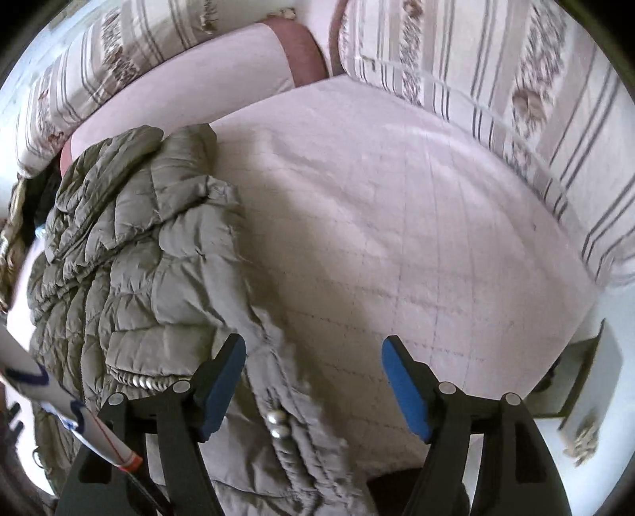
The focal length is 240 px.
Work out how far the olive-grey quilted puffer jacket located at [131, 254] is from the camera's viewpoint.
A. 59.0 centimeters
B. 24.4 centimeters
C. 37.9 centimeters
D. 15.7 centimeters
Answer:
B. 24.4 centimeters
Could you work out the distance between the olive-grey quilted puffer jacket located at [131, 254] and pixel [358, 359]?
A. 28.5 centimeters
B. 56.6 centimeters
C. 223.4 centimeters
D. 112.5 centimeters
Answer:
A. 28.5 centimeters
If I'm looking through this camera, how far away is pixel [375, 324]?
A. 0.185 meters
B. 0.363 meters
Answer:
A. 0.185 meters
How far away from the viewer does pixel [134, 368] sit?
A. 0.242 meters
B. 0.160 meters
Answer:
B. 0.160 meters
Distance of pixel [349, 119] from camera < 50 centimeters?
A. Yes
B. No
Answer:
A. Yes
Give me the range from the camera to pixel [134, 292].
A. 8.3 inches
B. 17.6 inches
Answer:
A. 8.3 inches
